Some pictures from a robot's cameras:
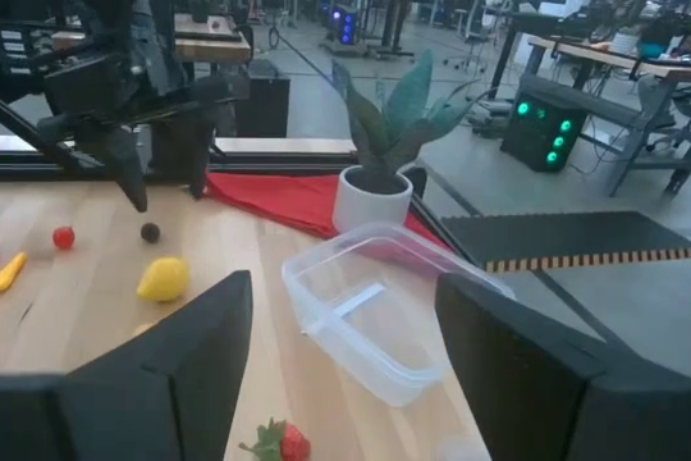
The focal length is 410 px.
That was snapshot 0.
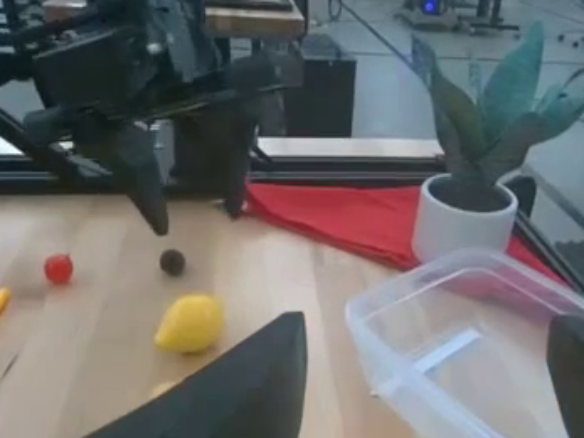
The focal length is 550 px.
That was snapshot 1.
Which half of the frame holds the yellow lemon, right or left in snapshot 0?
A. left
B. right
A.
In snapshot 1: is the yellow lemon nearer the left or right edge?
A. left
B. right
A.
